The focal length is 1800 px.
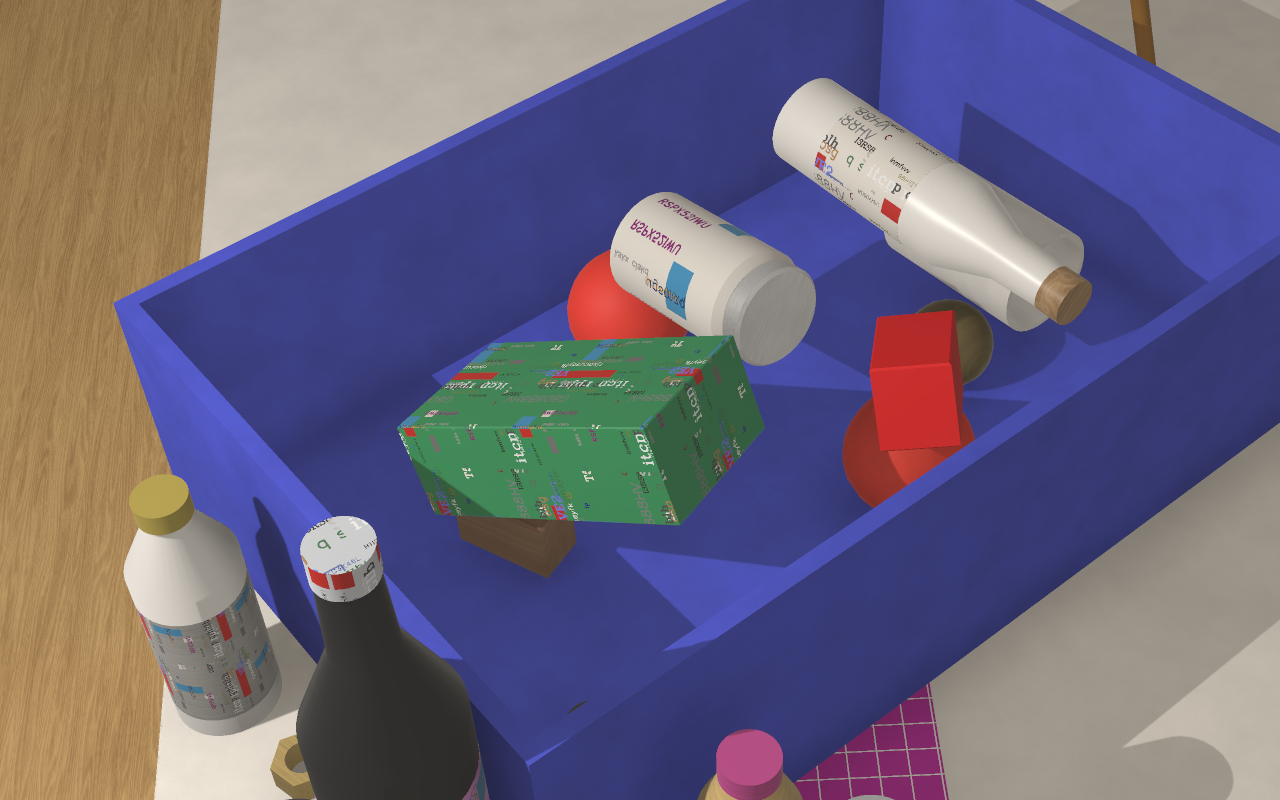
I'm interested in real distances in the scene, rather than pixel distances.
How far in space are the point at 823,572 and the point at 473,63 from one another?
735 mm

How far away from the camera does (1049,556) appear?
1019mm

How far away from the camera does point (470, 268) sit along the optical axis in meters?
1.167

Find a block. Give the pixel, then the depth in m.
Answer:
(917,381), 0.975 m

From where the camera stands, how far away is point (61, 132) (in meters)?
2.706

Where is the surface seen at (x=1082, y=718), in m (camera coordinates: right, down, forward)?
(0.243, 0.175, 0.989)

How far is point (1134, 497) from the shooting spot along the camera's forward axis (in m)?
1.050

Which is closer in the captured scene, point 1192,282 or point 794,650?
point 794,650

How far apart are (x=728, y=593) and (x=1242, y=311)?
0.331 m

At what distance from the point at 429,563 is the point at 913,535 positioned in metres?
0.325

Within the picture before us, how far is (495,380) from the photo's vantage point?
103.6 cm

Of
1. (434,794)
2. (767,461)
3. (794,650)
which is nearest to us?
(434,794)

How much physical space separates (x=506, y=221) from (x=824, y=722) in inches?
15.80

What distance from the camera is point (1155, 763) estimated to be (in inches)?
38.05

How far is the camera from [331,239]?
42.37 inches

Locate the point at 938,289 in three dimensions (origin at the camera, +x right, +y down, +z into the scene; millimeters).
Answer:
(204, -76, 1234)

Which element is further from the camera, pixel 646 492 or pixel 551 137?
pixel 551 137

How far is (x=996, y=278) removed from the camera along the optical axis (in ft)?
3.513
